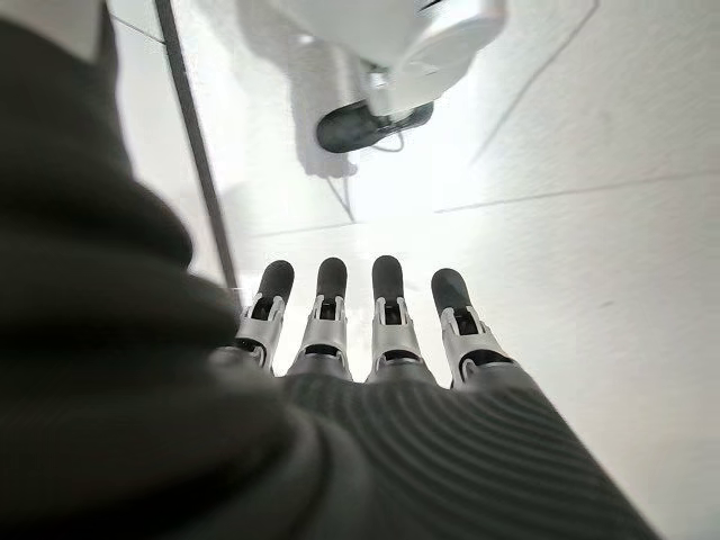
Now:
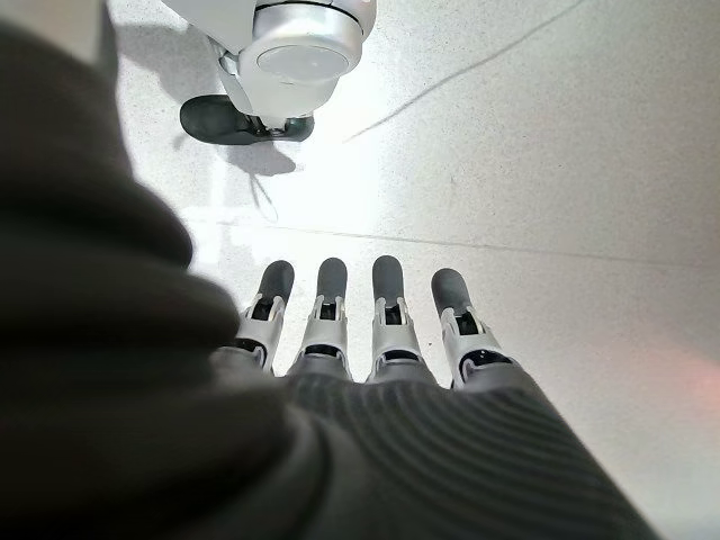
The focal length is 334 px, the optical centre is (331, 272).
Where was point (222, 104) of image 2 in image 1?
[353, 112]
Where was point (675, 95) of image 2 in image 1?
out of view
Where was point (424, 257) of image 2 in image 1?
[584, 207]
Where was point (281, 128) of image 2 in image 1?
[407, 119]
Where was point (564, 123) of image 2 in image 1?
out of view
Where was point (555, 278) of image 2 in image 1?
out of view
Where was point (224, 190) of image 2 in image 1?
[360, 190]
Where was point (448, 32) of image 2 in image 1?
out of view
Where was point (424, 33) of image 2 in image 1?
out of view
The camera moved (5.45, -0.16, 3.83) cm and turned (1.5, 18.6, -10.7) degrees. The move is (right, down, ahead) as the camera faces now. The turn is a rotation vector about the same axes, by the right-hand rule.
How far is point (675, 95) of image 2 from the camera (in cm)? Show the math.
In image 1: out of view, so can't triangulate
Depth by eye ≈ 54.2 cm
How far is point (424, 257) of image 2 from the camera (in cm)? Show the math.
In image 1: (584, 207)
Lens distortion: small
With the camera's turn undone = (584, 207) rotated by (-1.5, -18.6, 10.7) degrees = (448, 257)
Parallax in x = 448 - 424 = 24 px
Pixels from centre = 448 - 331 = 117 px
Depth = (focal length * move right - pixels from centre * move ahead) / parallax = (334 * 5.45 - 117 * 3.83) / 24 = (1820.3 - 448.11) / 24 = 1372.19 / 24 = 57.2 cm
